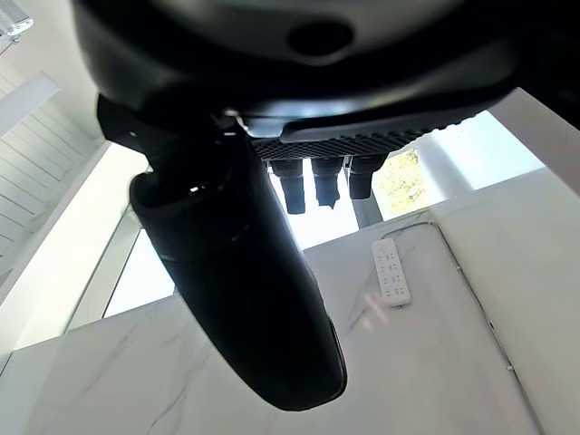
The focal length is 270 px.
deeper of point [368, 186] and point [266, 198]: point [368, 186]
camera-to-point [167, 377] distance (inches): 37.0
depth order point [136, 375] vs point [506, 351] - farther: point [136, 375]
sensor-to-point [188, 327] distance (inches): 40.6
